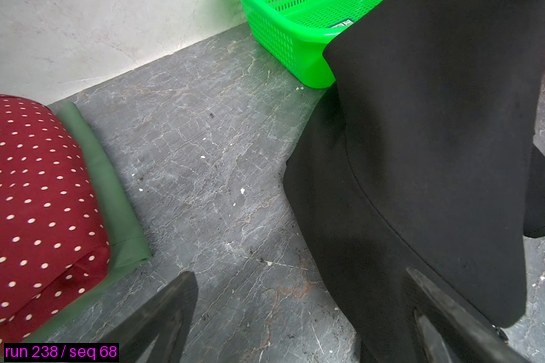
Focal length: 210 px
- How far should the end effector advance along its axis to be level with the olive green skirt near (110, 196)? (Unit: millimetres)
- 115 millimeters
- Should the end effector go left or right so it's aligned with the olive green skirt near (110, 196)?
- left
